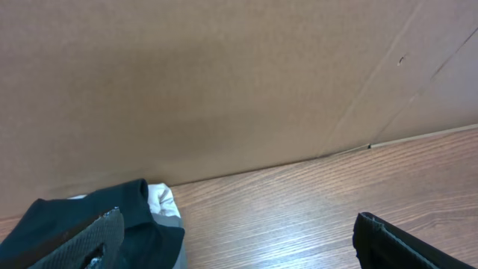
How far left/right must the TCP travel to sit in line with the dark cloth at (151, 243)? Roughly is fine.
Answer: left by 10cm
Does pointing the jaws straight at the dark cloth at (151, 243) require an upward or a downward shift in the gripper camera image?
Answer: down
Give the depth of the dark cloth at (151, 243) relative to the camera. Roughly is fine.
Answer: approx. 28cm
